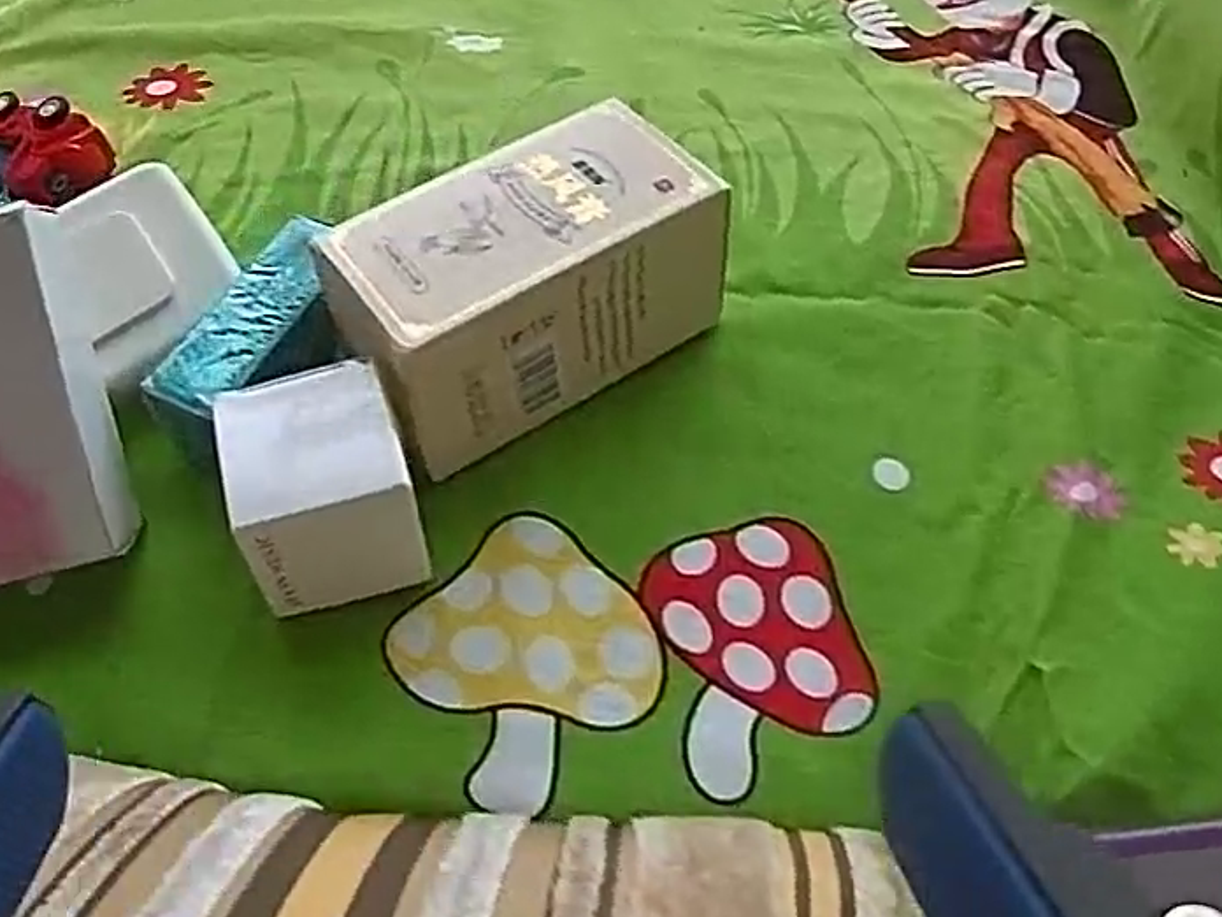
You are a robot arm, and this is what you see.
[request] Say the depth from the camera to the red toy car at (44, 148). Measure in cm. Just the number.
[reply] 35.1
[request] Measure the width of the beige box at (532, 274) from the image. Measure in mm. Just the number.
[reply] 68
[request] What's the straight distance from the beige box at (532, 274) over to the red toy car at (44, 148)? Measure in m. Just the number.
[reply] 0.201
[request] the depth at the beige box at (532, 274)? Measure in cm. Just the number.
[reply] 25.2
